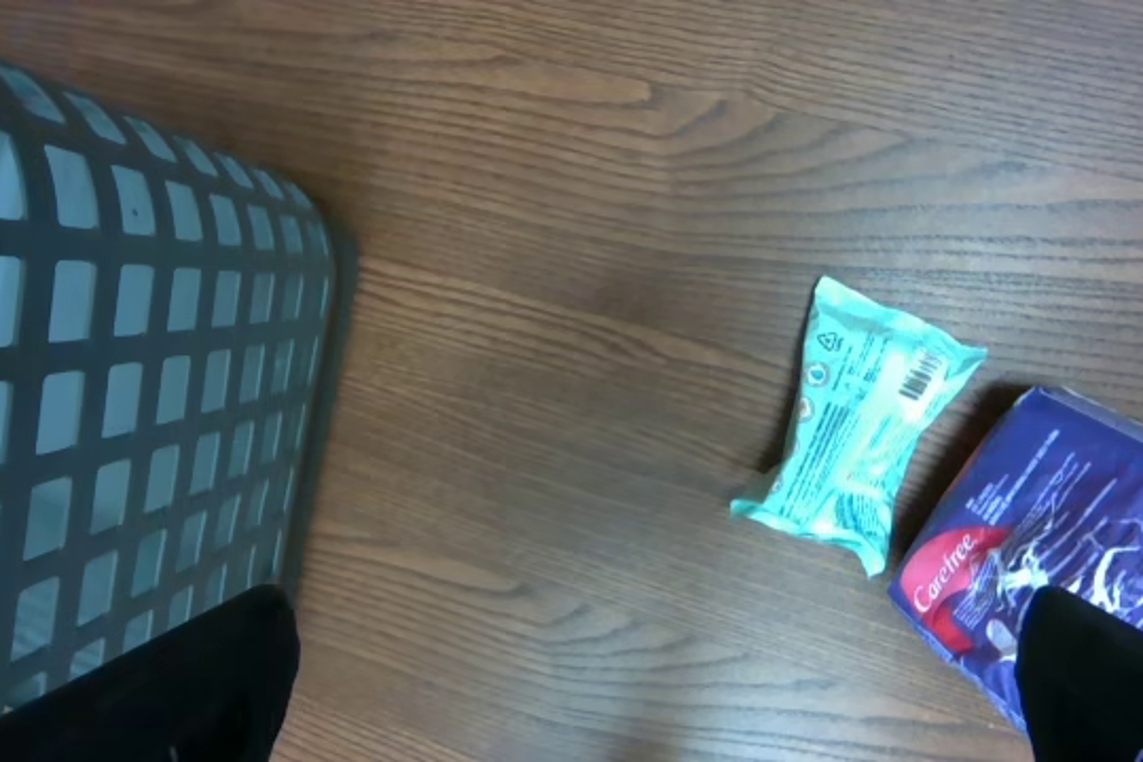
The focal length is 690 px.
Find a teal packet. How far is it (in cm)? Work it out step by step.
Pixel: (887, 369)
Endpoints: (802, 537), (903, 313)
Apparent size = √((903 - 802)² + (537 - 313)²) = 246 px
True size ≈ 12.1 cm
Depth = focal length · true size / apparent size = 690 · 12.1 / 246 = 33.9 cm
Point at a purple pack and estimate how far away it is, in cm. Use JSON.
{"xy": [1095, 509], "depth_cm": 25.8}
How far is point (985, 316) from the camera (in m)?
0.338
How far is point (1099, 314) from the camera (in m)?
0.329
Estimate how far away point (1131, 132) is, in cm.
31.7
